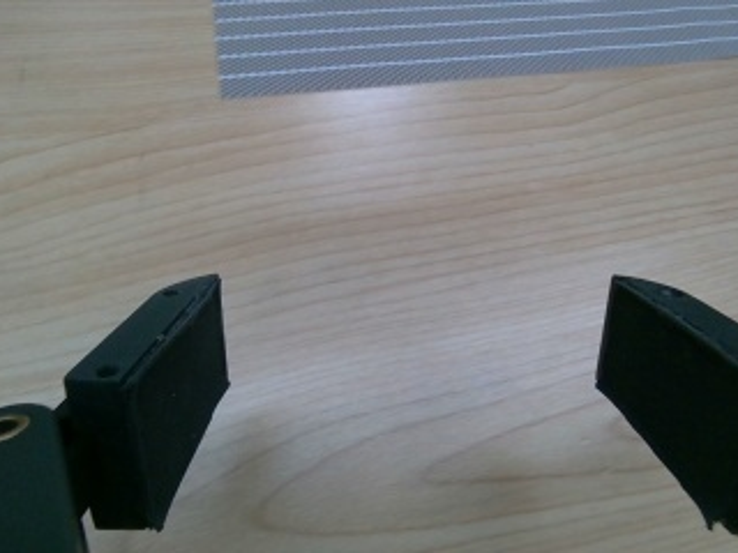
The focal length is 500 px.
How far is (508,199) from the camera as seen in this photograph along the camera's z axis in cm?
16.8

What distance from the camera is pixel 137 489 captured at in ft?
0.219

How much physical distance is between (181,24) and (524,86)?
0.144 meters

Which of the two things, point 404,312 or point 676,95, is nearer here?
point 404,312

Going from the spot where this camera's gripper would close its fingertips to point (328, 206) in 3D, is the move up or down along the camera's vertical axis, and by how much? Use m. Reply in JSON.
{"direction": "up", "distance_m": 0.030}

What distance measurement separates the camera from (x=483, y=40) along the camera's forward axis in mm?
216

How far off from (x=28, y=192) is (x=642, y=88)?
0.760 feet

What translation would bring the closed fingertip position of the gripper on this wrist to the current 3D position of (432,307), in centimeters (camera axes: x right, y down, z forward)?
(0.9, 0.1, 3.1)

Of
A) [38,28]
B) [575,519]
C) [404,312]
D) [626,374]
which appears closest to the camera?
[626,374]

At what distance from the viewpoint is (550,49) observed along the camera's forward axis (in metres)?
0.216

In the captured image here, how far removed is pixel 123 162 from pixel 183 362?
114 mm

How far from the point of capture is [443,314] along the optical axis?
143mm

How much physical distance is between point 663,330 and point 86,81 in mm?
202

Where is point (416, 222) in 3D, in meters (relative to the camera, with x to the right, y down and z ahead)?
(0.015, -0.017, 0.160)

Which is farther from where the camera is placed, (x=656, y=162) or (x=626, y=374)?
(x=656, y=162)

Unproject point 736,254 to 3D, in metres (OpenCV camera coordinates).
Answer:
(0.120, -0.007, 0.162)

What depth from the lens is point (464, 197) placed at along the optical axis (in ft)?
0.549

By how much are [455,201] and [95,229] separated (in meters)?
0.113

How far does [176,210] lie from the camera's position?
6.14 inches

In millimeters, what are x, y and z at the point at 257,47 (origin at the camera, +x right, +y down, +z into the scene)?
(-45, -93, 203)

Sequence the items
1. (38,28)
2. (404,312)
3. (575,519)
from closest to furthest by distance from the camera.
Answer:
1. (575,519)
2. (404,312)
3. (38,28)

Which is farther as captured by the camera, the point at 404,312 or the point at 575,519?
the point at 404,312

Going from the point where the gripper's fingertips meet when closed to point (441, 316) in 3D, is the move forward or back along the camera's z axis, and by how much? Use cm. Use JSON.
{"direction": "forward", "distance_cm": 2.9}

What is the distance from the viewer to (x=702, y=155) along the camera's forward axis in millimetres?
186

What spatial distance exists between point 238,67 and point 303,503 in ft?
0.524

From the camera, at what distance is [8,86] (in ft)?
0.592

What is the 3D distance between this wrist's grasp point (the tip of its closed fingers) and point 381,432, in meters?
0.034
